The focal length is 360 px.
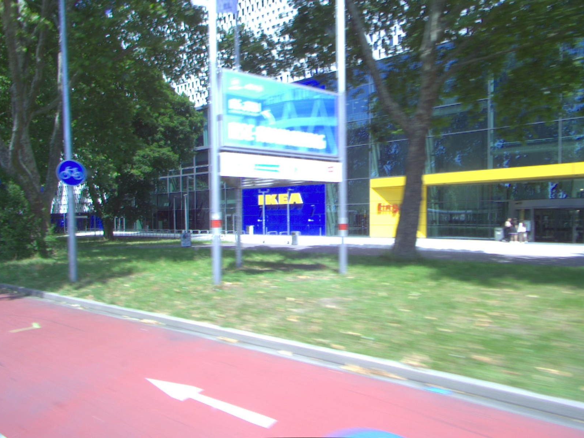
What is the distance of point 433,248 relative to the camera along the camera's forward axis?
22569 mm

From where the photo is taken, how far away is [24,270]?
34.5 ft

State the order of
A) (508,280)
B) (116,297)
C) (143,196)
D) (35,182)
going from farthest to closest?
(143,196) → (35,182) → (508,280) → (116,297)

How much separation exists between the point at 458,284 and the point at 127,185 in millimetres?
33693

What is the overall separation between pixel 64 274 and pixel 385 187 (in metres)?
26.4

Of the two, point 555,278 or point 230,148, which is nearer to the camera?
point 230,148

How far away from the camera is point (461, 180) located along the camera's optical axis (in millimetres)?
26843

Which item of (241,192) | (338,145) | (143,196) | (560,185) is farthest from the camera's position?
(143,196)

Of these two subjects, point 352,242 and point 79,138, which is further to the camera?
point 352,242

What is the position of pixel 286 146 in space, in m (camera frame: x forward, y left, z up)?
(8.12, 0.11, 1.56)

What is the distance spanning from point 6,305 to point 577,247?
87.2 ft

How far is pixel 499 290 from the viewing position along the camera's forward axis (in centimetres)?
676

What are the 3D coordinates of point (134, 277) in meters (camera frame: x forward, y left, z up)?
(8.72, 3.76, -1.35)

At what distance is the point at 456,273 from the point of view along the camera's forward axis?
29.0 feet

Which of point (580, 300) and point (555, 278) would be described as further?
point (555, 278)

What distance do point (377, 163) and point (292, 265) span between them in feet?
144

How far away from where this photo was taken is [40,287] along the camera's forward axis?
8596 mm

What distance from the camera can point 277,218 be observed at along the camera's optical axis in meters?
38.2

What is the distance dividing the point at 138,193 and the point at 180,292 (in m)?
32.4

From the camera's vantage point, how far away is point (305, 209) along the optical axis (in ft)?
118

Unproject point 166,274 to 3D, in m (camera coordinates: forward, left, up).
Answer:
(8.87, 3.06, -1.31)

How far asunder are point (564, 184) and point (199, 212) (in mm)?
37421

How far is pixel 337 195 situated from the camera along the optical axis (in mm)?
56732
